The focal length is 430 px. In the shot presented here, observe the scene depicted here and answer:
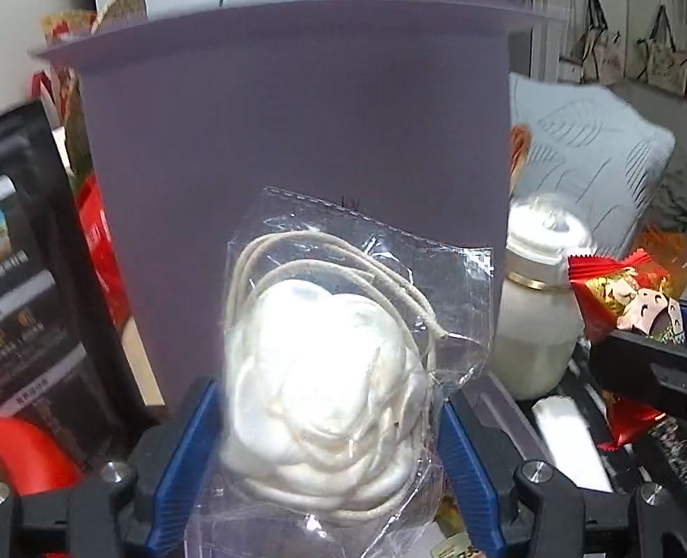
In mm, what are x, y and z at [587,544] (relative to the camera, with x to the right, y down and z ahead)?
(47, 50, 59)

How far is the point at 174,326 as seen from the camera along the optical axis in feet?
0.703

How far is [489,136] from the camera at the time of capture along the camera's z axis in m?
0.214

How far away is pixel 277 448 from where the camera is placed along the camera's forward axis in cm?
8.4

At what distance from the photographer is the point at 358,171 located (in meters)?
0.205

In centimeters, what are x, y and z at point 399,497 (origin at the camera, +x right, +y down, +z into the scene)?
(1.4, 5.1, 9.1)

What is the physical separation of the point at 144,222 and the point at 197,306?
5.2 centimetres

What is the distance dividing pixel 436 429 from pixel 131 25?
15.6 centimetres

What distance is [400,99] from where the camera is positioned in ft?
0.637

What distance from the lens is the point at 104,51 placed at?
0.131 meters

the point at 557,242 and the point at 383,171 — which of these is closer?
the point at 383,171

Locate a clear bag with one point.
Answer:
(338, 398)

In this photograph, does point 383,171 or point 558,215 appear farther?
point 558,215

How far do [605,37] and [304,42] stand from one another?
2075 millimetres

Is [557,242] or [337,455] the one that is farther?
[557,242]

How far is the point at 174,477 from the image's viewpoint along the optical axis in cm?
7.0

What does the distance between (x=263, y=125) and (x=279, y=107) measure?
11 millimetres

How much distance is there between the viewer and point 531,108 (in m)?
0.665
